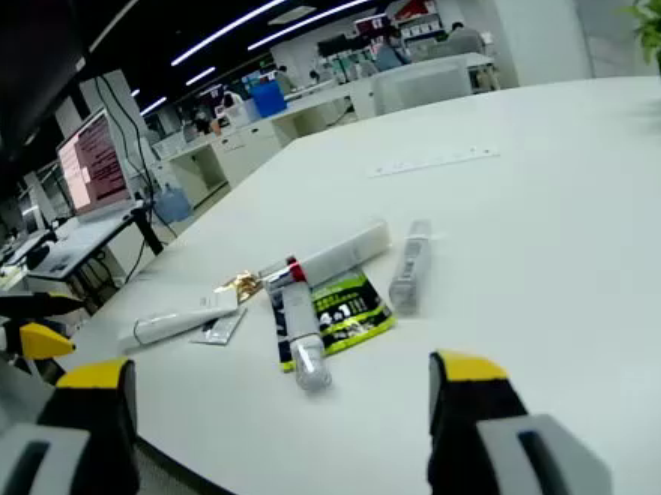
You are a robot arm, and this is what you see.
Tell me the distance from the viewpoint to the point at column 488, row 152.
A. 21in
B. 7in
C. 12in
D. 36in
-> A
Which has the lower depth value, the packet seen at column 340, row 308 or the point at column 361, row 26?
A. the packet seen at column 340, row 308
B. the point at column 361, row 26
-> A
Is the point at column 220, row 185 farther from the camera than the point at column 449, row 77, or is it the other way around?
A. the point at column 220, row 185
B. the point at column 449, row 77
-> A
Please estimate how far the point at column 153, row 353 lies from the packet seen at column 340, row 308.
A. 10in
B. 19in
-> A
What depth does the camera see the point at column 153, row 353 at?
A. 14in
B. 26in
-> A
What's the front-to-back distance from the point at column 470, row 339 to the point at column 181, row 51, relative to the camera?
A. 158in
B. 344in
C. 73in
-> A
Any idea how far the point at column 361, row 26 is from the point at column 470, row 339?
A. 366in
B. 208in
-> B
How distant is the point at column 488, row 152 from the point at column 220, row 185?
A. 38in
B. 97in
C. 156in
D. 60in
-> C
